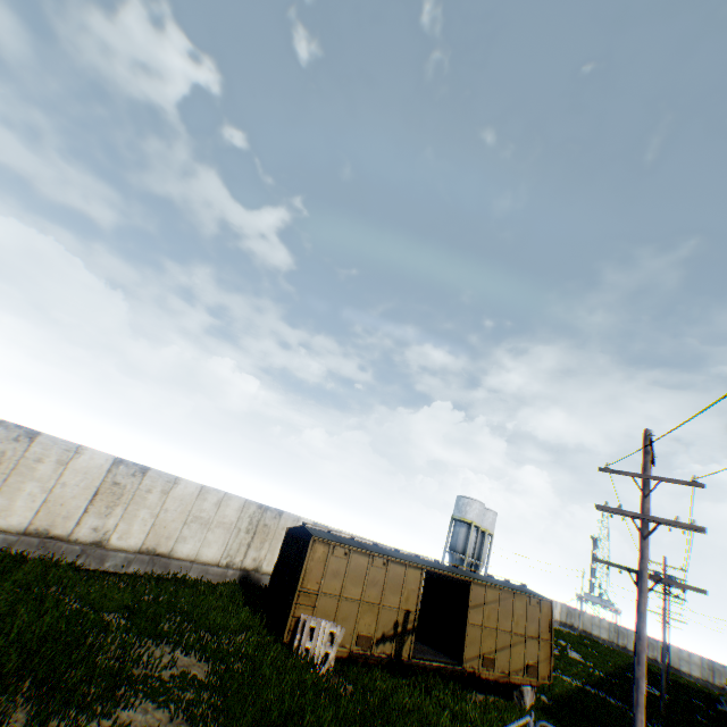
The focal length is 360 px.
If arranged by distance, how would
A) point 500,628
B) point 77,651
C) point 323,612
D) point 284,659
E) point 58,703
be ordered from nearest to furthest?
point 58,703 → point 77,651 → point 284,659 → point 323,612 → point 500,628

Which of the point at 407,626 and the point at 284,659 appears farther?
the point at 407,626

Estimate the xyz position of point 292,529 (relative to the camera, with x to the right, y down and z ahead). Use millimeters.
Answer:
(-3030, 7103, 15516)

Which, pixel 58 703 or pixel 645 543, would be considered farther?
pixel 645 543

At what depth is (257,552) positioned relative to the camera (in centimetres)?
1773

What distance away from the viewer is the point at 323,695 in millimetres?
9711

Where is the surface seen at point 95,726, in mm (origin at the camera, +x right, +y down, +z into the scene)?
(-4703, 6381, 6391)

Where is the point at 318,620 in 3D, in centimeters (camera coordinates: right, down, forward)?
(-151, 865, 1222)

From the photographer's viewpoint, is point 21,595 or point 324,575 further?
point 324,575

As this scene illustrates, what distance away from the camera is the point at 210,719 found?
7.37 metres

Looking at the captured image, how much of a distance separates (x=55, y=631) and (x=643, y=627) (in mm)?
13614

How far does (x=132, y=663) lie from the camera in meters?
8.52

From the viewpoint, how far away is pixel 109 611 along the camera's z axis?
10414mm

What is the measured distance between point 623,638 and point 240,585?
71.1 m

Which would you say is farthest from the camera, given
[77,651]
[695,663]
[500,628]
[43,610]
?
[695,663]

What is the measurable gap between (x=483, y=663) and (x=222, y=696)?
37.1 feet

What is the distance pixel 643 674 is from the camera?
8.46m

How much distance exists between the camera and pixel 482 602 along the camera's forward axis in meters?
15.7

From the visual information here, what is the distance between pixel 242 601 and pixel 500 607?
1105 centimetres

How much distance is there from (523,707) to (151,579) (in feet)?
52.1

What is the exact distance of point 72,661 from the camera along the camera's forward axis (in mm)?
7426

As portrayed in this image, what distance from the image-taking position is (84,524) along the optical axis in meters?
12.6

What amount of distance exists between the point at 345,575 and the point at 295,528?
297 cm
